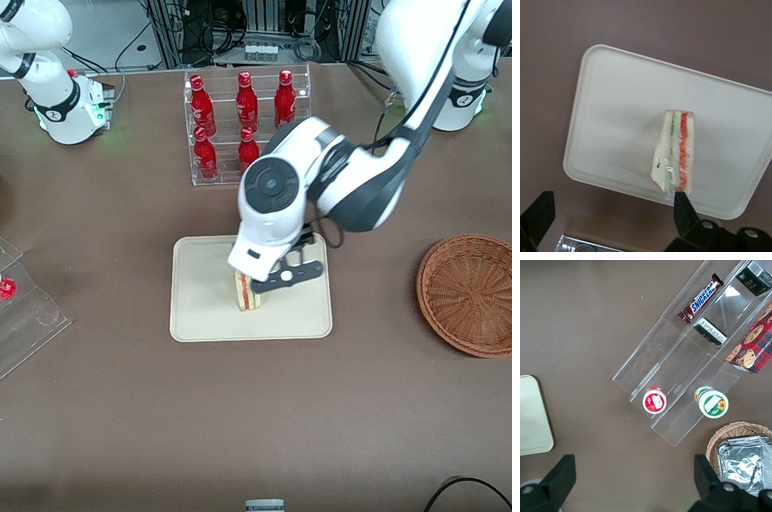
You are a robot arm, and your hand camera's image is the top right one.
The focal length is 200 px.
Q: Give the depth of the tray at (614, 115) relative to the camera.
A: about 375 mm
Q: What is the distance between the camera and the sandwich at (674, 158)?
A: about 354 mm
Q: I'm checking: pixel (583, 75) further than 300 mm from the camera? Return a boolean.
A: true
Q: How far from the camera would you say pixel (718, 27) is?
A: about 340 mm
Q: Estimate how far from the lens pixel (568, 180) is.
A: about 413 mm
Q: How far back from the lens is pixel (677, 114)?
A: about 367 mm
Q: Tell me the distance from the camera to pixel (638, 124).
A: about 380 mm
